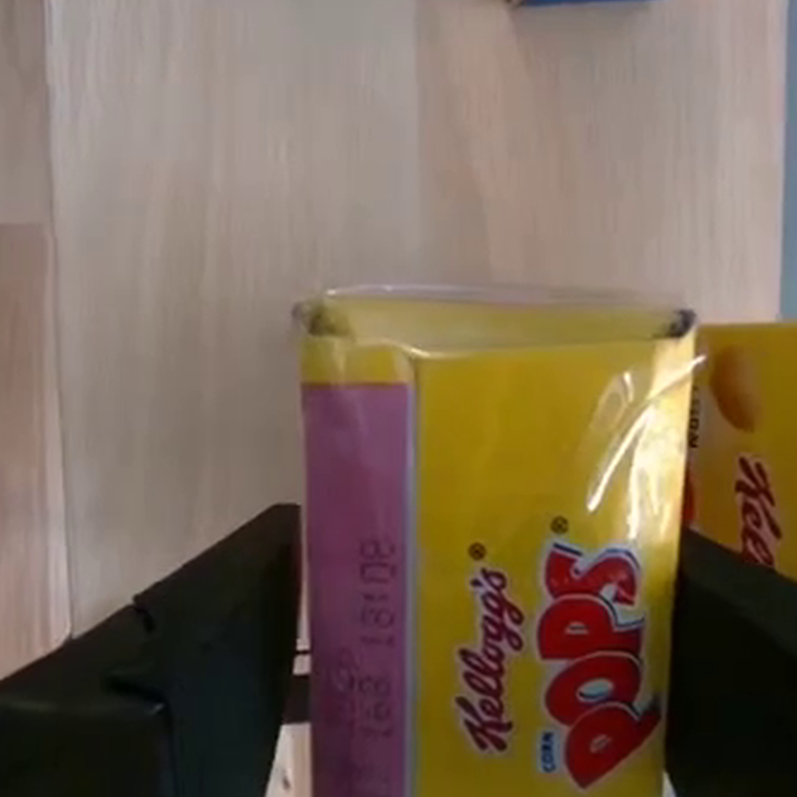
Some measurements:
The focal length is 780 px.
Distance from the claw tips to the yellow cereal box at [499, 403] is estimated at 4 centimeters.
